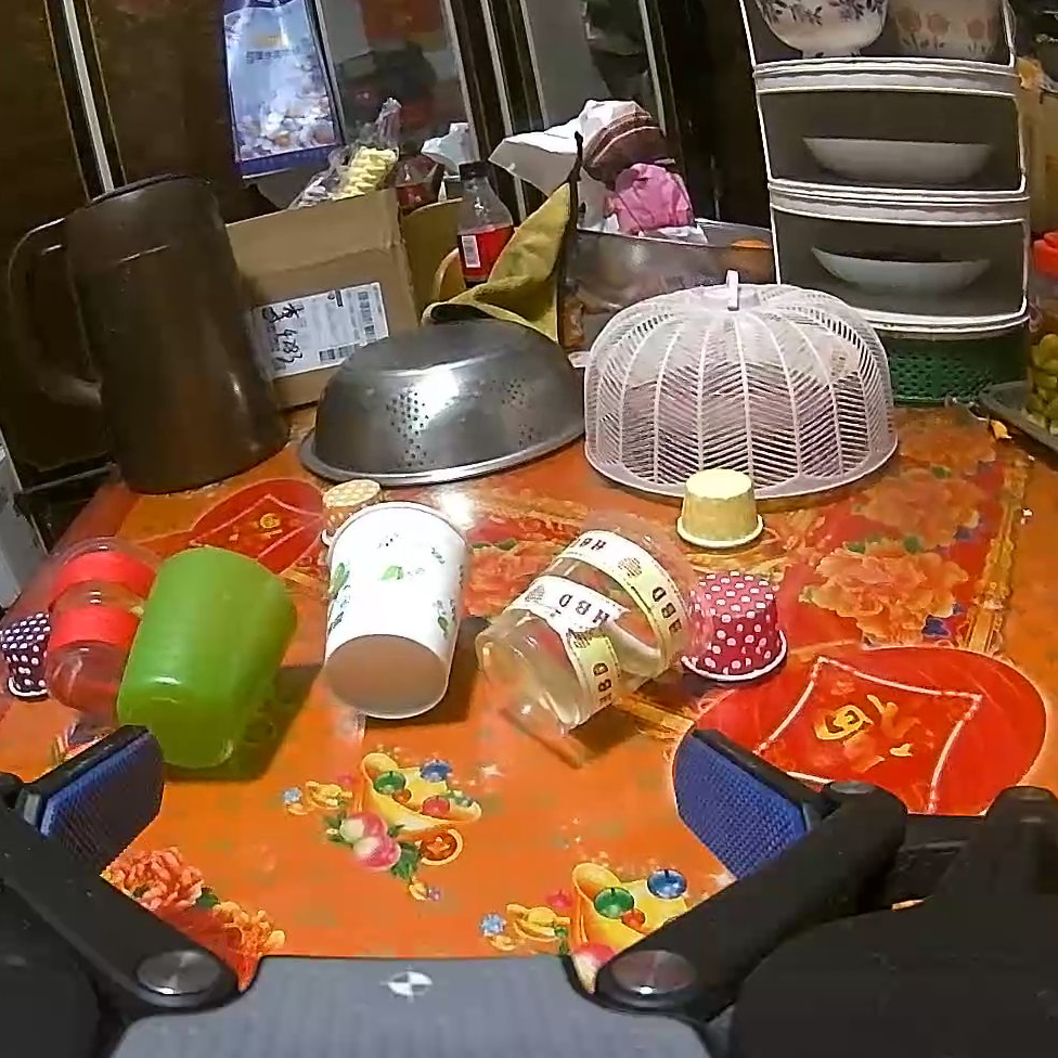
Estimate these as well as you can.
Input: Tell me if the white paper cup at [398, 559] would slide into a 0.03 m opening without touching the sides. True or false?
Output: False
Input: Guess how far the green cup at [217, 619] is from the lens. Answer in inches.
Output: Depth: 12.9 in.
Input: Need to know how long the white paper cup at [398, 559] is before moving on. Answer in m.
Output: Best guess, 0.095 m.
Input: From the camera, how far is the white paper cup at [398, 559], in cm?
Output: It's roughly 33.7 cm from the lens.
